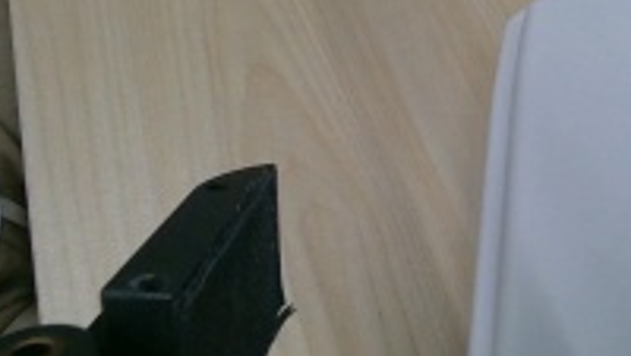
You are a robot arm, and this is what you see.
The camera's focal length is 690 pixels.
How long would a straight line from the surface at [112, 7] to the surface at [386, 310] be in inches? 5.4in or so.
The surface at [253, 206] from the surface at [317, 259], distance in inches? It's about 3.6in.
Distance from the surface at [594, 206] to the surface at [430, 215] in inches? About 1.9in.
